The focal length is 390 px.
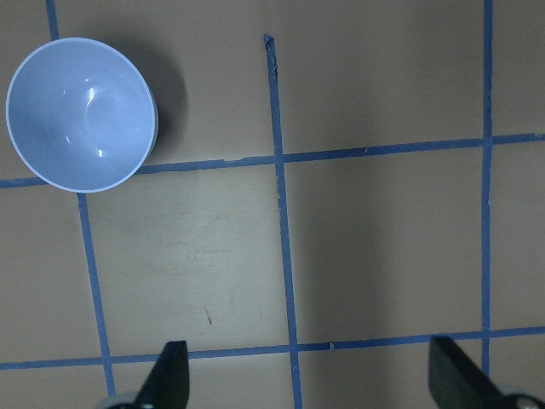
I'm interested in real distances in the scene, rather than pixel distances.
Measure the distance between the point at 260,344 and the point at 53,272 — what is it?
10.79 inches

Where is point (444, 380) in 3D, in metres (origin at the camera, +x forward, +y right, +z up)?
(0.131, 0.057, -0.058)

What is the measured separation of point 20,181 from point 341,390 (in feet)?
1.564

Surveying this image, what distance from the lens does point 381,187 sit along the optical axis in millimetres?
467

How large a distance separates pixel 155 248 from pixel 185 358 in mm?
362

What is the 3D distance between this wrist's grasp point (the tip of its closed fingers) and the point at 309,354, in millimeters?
369

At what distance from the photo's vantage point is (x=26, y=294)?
497 mm

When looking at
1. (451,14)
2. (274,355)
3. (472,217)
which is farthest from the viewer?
(274,355)

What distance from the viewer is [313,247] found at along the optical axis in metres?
0.481

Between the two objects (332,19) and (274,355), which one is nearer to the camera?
(332,19)

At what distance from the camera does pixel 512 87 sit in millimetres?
444

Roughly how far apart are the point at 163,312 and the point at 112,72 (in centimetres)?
28.9

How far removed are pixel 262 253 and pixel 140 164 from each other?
178 millimetres

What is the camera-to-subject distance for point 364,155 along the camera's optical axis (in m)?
0.462

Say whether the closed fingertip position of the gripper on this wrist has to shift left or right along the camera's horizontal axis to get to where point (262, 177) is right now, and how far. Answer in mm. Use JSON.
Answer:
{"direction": "left", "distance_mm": 27}

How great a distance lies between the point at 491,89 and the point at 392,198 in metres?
0.164

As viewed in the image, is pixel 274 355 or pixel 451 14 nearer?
pixel 451 14

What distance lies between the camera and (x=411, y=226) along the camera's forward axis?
0.474 metres

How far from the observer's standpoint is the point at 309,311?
0.494 m

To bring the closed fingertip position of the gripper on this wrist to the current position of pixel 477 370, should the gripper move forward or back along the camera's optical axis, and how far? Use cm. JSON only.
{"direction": "back", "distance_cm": 4.0}

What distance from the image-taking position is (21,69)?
15.22 inches

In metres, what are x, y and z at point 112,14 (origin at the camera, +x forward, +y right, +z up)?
(0.441, -0.181, 0.215)

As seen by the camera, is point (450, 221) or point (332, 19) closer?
point (332, 19)

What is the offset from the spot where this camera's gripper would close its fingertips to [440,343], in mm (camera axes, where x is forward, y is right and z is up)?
(-23, 45, 10)

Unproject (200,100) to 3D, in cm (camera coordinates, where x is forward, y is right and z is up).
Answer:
(45.5, -8.5, 12.2)

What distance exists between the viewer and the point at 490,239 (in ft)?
1.557

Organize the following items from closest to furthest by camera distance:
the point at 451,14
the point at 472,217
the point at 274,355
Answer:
the point at 451,14 < the point at 472,217 < the point at 274,355
